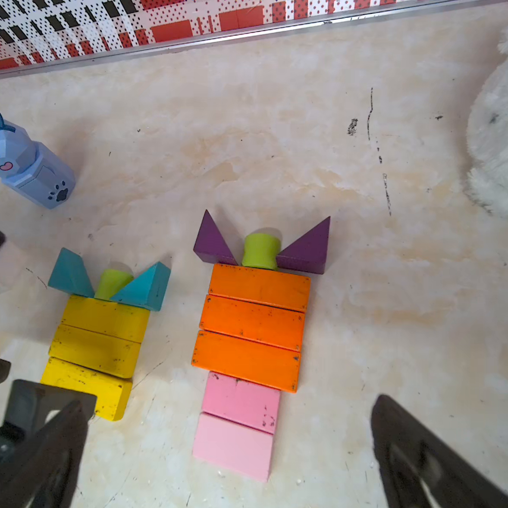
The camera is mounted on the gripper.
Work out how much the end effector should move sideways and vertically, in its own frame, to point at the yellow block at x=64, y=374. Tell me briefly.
Go 153 mm left and 130 mm down.
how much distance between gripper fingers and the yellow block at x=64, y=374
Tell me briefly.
roughly 242 mm
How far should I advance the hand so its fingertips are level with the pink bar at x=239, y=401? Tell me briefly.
94 mm or so.
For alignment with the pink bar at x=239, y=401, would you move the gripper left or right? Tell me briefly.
Right, no doubt.
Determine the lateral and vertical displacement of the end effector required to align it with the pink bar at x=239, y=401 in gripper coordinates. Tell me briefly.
It's 12 mm right and 111 mm down.
